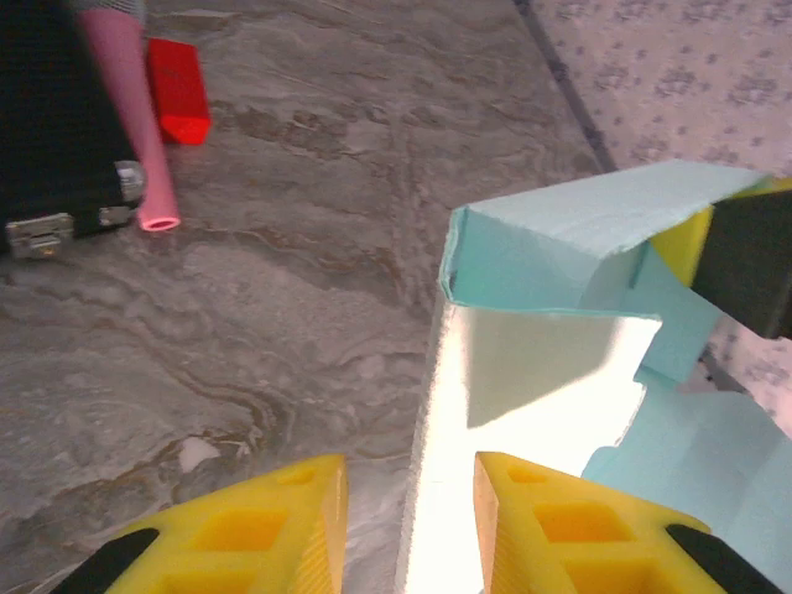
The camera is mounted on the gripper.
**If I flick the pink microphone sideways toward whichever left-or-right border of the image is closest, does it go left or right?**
left

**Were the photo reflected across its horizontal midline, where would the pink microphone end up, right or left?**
left

